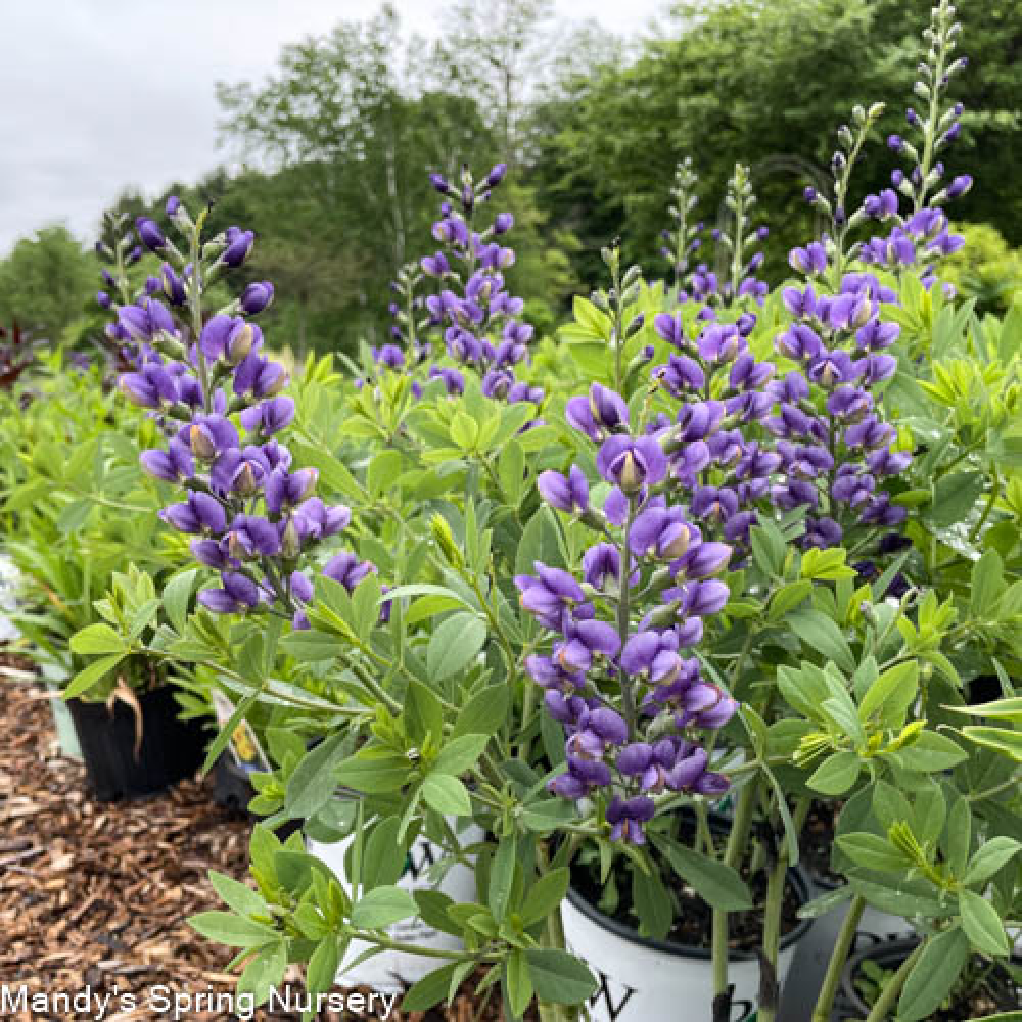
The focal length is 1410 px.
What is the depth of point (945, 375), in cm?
111.8
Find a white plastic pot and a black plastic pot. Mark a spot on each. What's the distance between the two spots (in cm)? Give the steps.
White plastic pot: pixel (403, 931), depth ≈ 142.3 cm
Black plastic pot: pixel (152, 753), depth ≈ 194.0 cm
Gap in the image plane ≈ 39.7 cm
Depth gap = 194.0 - 142.3 = 51.7 cm
Distance = sqrt(gap in the image plane^2 + depth gap^2) = sqrt(39.7^2 + 51.7^2) = 65.2 cm
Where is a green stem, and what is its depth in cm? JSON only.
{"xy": [732, 861], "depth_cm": 116.6}
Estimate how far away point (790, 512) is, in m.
1.13
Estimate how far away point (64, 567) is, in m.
1.97
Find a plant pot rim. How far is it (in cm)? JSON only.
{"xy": [689, 949], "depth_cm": 118.0}
